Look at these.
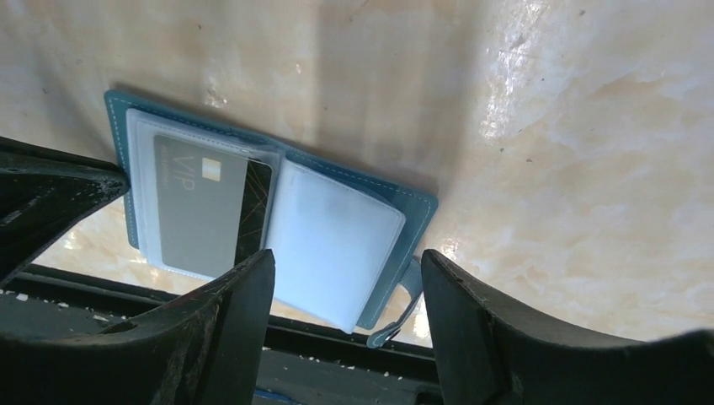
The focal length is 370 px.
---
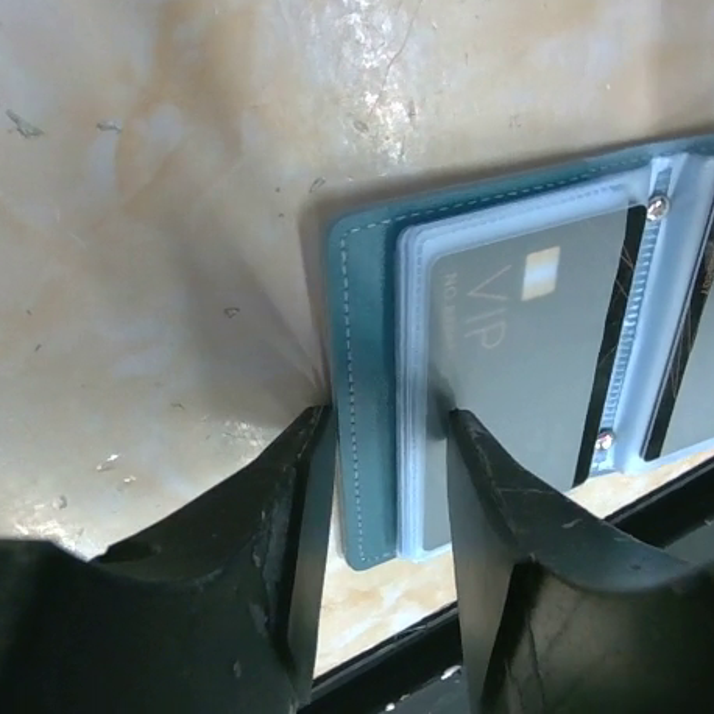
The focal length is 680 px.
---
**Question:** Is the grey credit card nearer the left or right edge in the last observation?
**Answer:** right

